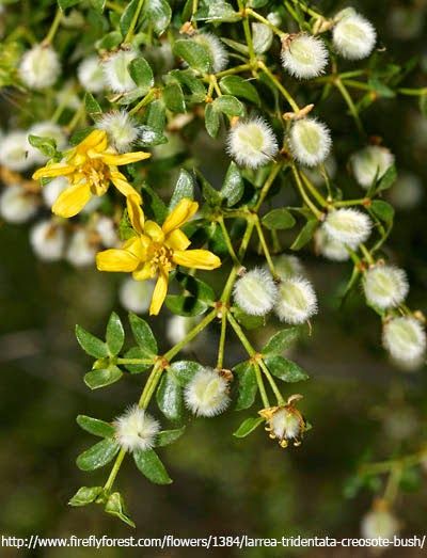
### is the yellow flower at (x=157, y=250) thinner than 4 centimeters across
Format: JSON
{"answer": true}

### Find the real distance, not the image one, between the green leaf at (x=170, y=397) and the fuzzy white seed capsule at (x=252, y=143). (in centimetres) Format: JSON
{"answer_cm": 4.7}

